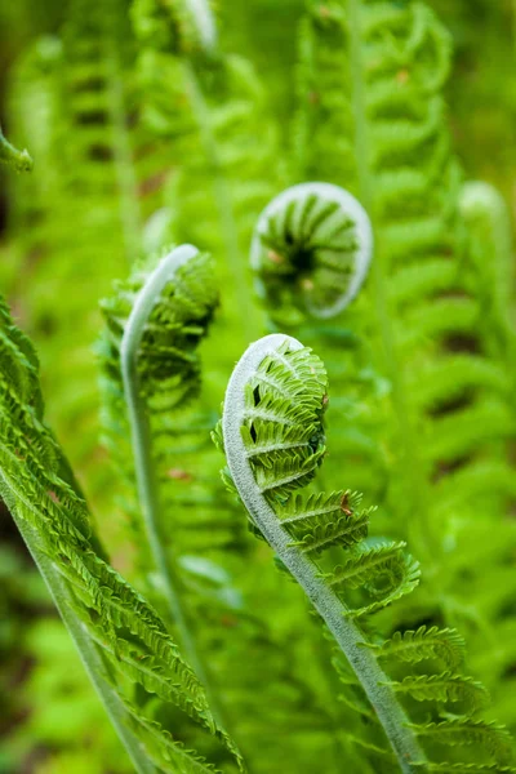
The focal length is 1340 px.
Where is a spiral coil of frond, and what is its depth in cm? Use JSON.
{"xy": [311, 252], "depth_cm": 44.1}
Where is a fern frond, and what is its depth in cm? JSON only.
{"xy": [279, 494], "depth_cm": 33.9}
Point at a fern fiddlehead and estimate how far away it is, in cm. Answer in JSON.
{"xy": [139, 412], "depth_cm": 41.6}
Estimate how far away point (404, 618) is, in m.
0.455
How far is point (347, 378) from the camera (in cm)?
51.8
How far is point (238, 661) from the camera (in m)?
0.518
